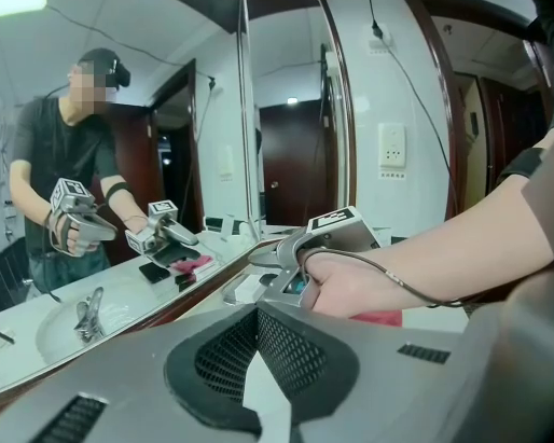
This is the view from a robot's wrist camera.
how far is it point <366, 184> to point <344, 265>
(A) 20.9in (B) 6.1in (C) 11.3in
A
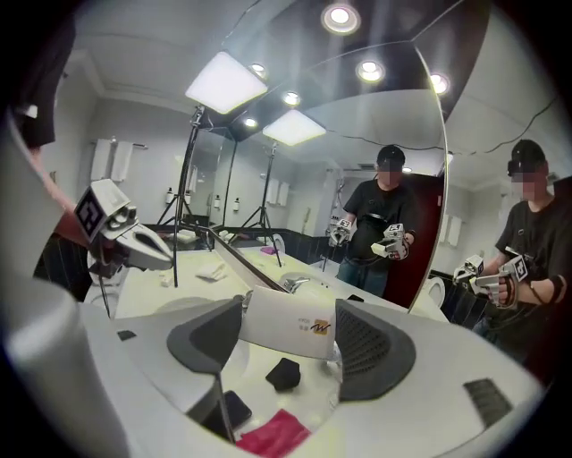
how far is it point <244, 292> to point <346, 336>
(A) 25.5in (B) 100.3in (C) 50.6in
A
